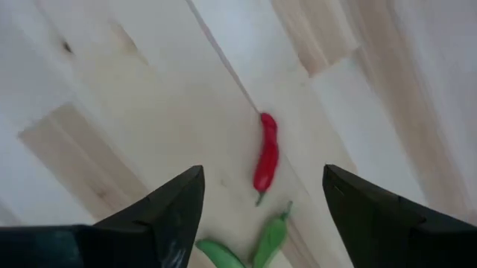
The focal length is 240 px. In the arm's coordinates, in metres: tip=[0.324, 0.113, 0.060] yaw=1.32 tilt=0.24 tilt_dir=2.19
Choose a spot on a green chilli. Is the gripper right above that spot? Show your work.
Green chilli: at (272, 237)
Going straight down, the gripper lands at: (242, 145)
Offset right in the picture ≈ 0.022 m
Offset up in the picture ≈ -0.072 m
Picture right, in the arm's axes = (cos(yaw), sin(yaw)) = (cos(1.32), sin(1.32)) = (0.248, 0.969)
Picture up, in the arm's axes = (-sin(yaw), cos(yaw)) = (-0.969, 0.248)
Move = offset right × picture right + offset up × picture up = 0.022 × (0.248, 0.969) + (-0.072) × (-0.969, 0.248) = (0.075, 0.003) m
New position = tip + move = (0.324, 0.113) + (0.075, 0.003) = (0.399, 0.116) m
Distance to move = √(0.075² + 0.003²) = 0.075 m
Lined up (within 0.02 m)? 0.075 ≥ 0.02, so no
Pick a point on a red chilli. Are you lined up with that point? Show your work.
Red chilli: at (265, 155)
Going straight down, the gripper lands at: (242, 145)
Offset right in the picture ≈ 0.015 m
Offset up in the picture ≈ -0.006 m
Picture right, in the arm's axes = (cos(yaw), sin(yaw)) = (cos(1.32), sin(1.32)) = (0.248, 0.969)
Picture up, in the arm's axes = (-sin(yaw), cos(yaw)) = (-0.969, 0.248)
Move = offset right × picture right + offset up × picture up = 0.015 × (0.248, 0.969) + (-0.006) × (-0.969, 0.248) = (0.010, 0.013) m
New position = tip + move = (0.324, 0.113) + (0.010, 0.013) = (0.334, 0.126) m
Distance to move = √(0.010² + 0.013²) = 0.016 m
Lined up (within 0.02 m)? 0.016 < 0.02, so yes
